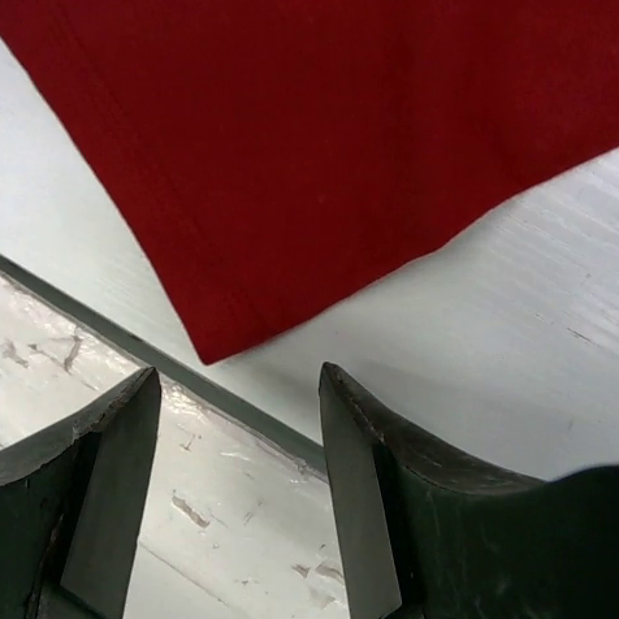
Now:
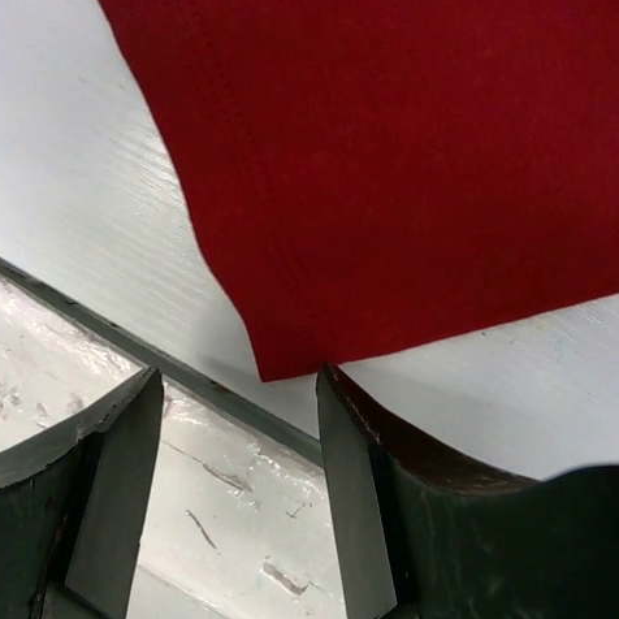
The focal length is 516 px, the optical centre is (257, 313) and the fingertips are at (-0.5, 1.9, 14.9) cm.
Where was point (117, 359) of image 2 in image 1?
[36, 304]
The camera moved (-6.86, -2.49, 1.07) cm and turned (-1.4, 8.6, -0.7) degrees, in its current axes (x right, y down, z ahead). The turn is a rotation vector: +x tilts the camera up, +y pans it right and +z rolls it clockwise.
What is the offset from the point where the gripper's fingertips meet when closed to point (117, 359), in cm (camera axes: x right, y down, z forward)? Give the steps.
Same point in image 1: (36, 304)
Lens distortion: small
Corrected for the turn = (36, 304) rotated by (1.4, -8.6, 0.7) degrees = (-63, 287)
Shift in x = -63 − 117 = -180 px
Pixels from centre = -63 − 257 = -320 px
Depth = (focal length × move right − pixels from centre × move ahead) ÷ shift = (516 × (-6.86) − (-320) × 1.07) ÷ (-180) = (-3539.76 − (-342.4)) ÷ (-180) = -3197.36 ÷ (-180) = 17.8 cm
Right of the camera = (x − centre x) × depth ÷ focal length = (117 − 257) × 17.8 ÷ 516 = -4.8 cm
Down from the camera = (y − centre y) × depth ÷ focal length = (359 − 313) × 17.8 ÷ 516 = 1.6 cm
Offset = (right, down, depth) − fingertips = (-4.8, 1.6, 17.8) − (-0.5, 1.9, 14.9) = (-4.3, -0.3, 2.9) cm
Is that point where the fingertips would close? no
